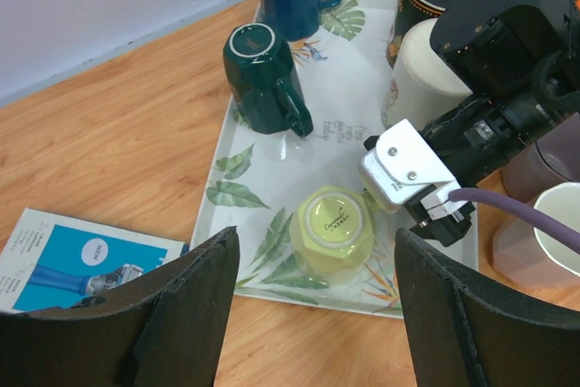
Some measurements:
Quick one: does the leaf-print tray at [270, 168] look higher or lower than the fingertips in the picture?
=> higher
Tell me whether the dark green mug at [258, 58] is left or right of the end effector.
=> left
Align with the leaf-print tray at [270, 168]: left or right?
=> left
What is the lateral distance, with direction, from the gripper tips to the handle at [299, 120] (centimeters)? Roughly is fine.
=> 2 centimeters to the left
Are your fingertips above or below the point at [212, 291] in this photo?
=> above
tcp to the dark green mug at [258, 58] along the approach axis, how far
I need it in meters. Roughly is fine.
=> 0.24 meters
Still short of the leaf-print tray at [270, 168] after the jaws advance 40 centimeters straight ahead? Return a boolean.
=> false
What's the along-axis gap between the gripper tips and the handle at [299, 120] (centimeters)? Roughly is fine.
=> 23 centimeters
